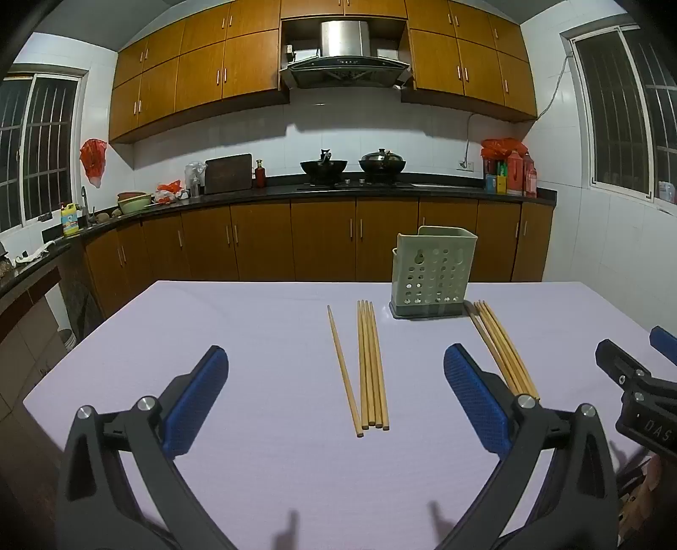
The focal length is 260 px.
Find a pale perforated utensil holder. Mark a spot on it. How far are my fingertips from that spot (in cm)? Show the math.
Where the fingertips would meet: at (337, 343), depth ~ 13.1 cm
Pale perforated utensil holder: at (433, 260), depth ~ 39.0 cm
Ahead = object depth - fingertip depth = 39.0 - 13.1 = 25.9 cm
Right of the fingertips ~ 15.2 cm
Down from the fingertips ~ -5.9 cm
Straight-line distance = sqrt(ahead**2 + right**2 + down**2) = sqrt(25.9**2 + 15.2**2 + (-5.9)**2) = 30.6 cm
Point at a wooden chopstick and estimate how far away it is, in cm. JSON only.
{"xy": [337, 344], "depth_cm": 36.7}
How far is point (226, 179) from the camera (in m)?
1.882
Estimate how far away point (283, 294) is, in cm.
52.1
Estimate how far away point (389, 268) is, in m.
1.632
